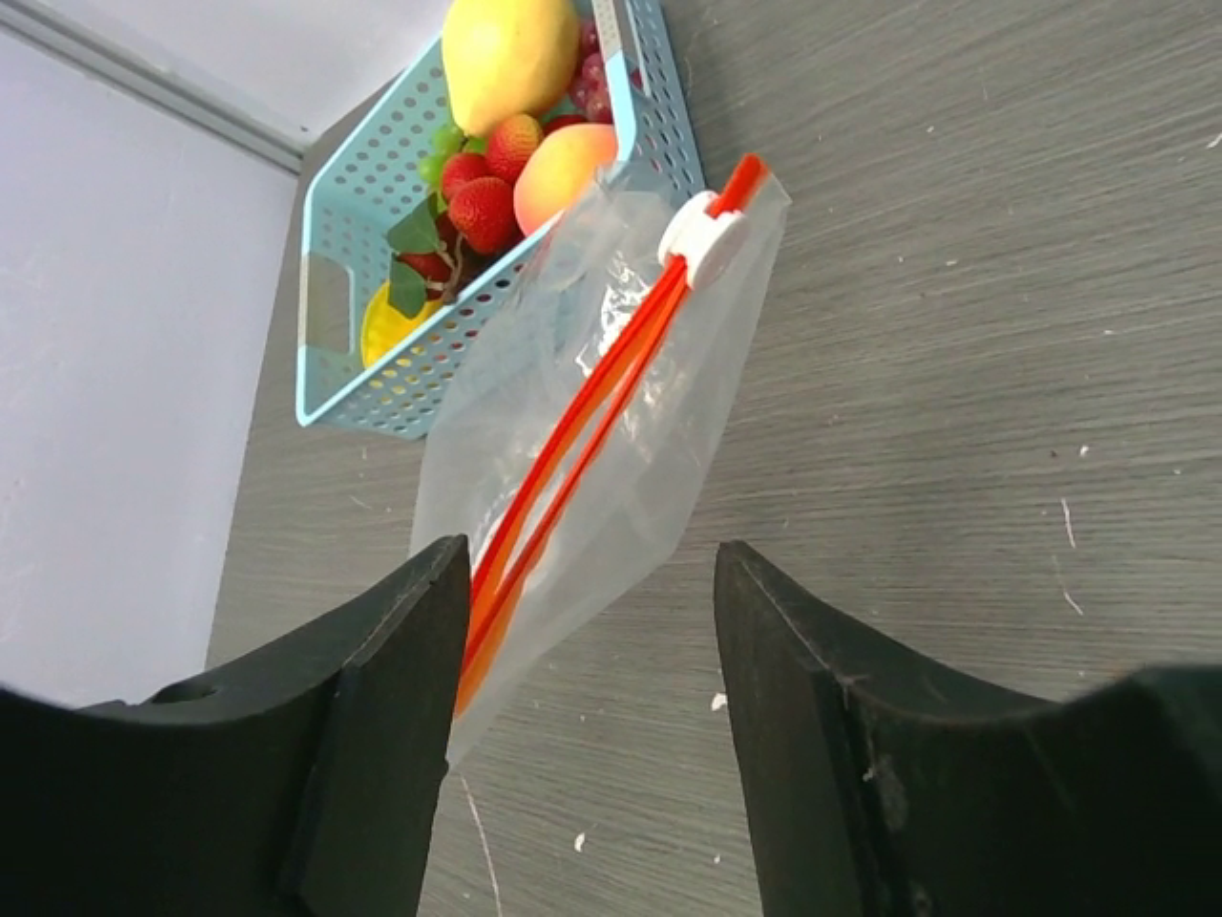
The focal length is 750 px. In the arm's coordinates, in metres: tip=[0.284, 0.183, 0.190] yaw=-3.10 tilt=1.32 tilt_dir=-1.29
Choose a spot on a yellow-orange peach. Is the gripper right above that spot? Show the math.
Yellow-orange peach: at (569, 153)
Spot straight below the gripper: (931, 639)
Gap right in the image ≈ -0.104 m
Gap up in the image ≈ 0.230 m
Image right, in the arm's axes = (cos(yaw), sin(yaw)) = (cos(-3.10), sin(-3.10)) = (-0.999, -0.042)
Image up, in the arm's axes = (-sin(yaw), cos(yaw)) = (0.042, -0.999)
Move = gap right × image right + gap up × image up = -0.104 × (-0.999, -0.042) + 0.230 × (0.042, -0.999) = (0.114, -0.225) m
Goal = tip + move = (0.284, 0.183) + (0.114, -0.225) = (0.398, -0.042) m
Distance to move = √(0.114² + (-0.225)²) = 0.252 m
Lined up (within 0.02 m)? 0.252 ≥ 0.02, so no
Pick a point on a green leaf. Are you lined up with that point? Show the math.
Green leaf: at (413, 237)
Spot straight below the gripper: (931, 639)
Gap right in the image ≈ -0.212 m
Gap up in the image ≈ 0.228 m
Image right, in the arm's axes = (cos(yaw), sin(yaw)) = (cos(-3.10), sin(-3.10)) = (-0.999, -0.042)
Image up, in the arm's axes = (-sin(yaw), cos(yaw)) = (0.042, -0.999)
Move = gap right × image right + gap up × image up = -0.212 × (-0.999, -0.042) + 0.228 × (0.042, -0.999) = (0.221, -0.219) m
Goal = tip + move = (0.284, 0.183) + (0.221, -0.219) = (0.505, -0.036) m
Distance to move = √(0.221² + (-0.219)²) = 0.311 m
Lined up (within 0.02 m)? 0.311 ≥ 0.02, so no
